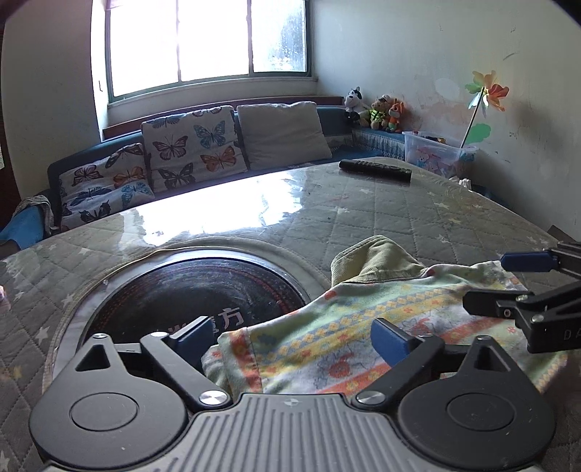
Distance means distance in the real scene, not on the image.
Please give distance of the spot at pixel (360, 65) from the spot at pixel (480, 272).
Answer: The direct distance between the spot at pixel (360, 65) and the spot at pixel (480, 272) works out to 232.9 cm.
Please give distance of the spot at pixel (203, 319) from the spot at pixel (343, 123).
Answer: The direct distance between the spot at pixel (203, 319) and the spot at pixel (343, 123) works out to 216.0 cm.
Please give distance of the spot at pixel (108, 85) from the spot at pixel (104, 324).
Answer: The direct distance between the spot at pixel (108, 85) and the spot at pixel (104, 324) works out to 253.9 cm.
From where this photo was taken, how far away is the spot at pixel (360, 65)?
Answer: The image puts the spot at pixel (360, 65) at a depth of 184.9 cm.
